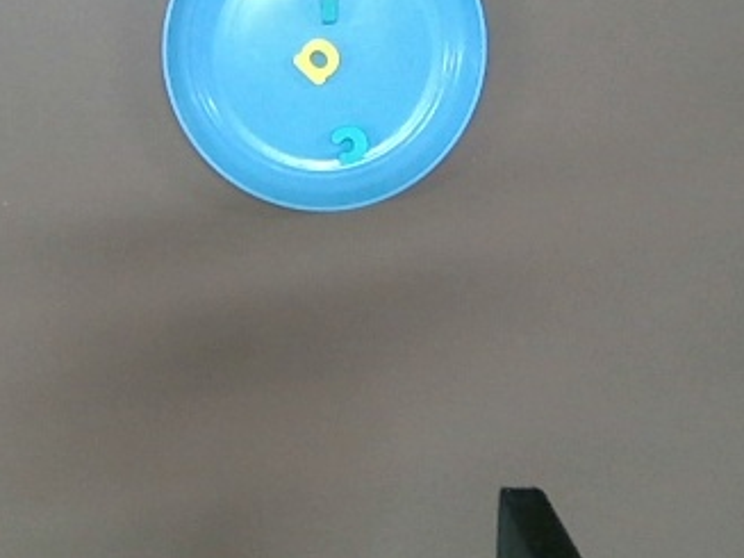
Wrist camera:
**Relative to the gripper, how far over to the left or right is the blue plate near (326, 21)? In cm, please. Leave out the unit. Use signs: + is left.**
-2.8

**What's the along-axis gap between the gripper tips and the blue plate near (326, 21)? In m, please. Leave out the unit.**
0.395

